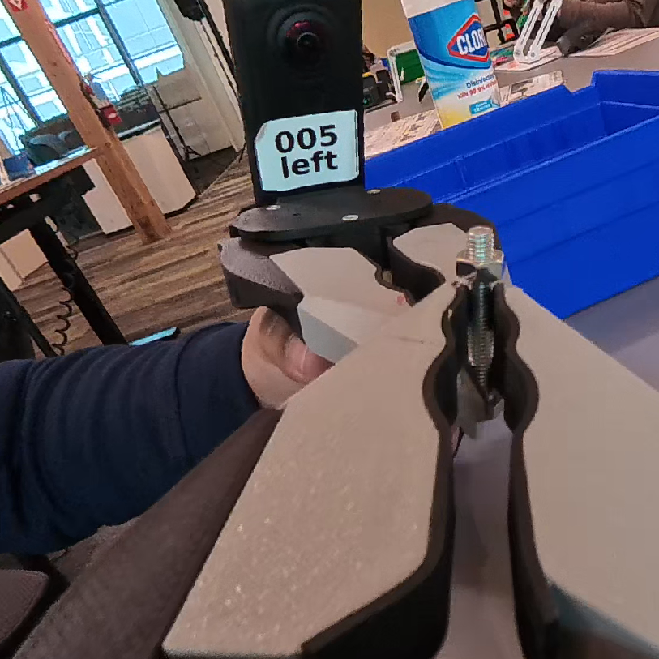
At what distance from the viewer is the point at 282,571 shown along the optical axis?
7.4cm

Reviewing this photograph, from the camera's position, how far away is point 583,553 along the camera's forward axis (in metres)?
0.07

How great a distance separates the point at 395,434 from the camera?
0.299ft

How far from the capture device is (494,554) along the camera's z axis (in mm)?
254

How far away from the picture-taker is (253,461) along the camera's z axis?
9.1cm

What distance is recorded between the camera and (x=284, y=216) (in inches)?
9.66

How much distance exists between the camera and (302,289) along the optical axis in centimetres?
18.7
